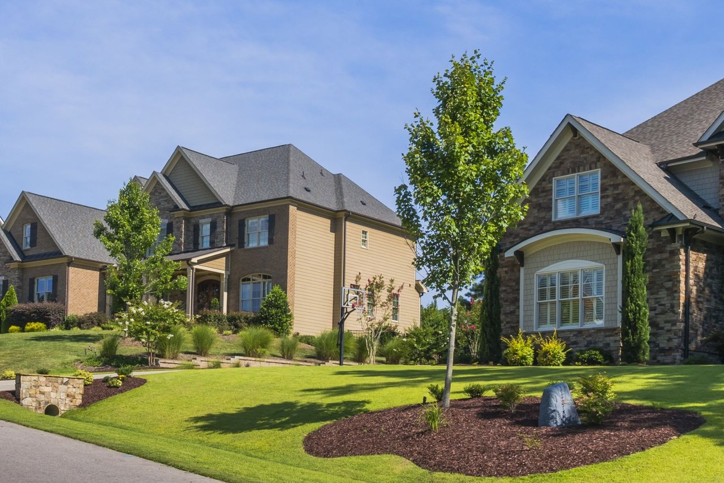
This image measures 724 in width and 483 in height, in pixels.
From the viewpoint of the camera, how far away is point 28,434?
13.6 m

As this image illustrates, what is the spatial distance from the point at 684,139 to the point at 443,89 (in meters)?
14.0

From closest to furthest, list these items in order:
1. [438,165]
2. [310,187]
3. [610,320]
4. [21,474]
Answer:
[21,474]
[438,165]
[610,320]
[310,187]

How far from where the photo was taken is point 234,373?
21406 millimetres

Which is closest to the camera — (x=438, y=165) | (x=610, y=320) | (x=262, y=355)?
(x=438, y=165)

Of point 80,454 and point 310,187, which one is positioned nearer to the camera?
point 80,454

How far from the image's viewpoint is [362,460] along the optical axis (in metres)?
12.4

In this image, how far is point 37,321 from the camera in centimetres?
4138

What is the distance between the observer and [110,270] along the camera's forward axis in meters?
33.7

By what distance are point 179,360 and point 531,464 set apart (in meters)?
18.1

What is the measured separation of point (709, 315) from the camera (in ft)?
76.2

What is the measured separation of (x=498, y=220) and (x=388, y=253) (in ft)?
91.7

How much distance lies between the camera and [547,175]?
26000 mm

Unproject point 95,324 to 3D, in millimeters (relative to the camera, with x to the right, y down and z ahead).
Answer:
(-12832, 4009, 39938)

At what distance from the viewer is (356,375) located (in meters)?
19.8

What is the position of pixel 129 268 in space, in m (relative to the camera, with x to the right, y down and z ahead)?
(-9.40, 1.07, 33.47)

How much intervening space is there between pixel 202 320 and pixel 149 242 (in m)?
4.60

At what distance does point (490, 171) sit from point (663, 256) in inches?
398

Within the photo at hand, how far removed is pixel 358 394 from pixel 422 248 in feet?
11.4

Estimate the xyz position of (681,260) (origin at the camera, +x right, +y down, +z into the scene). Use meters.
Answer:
(8.71, 0.51, 22.55)

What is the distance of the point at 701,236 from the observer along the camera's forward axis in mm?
23062

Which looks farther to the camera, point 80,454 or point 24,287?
point 24,287
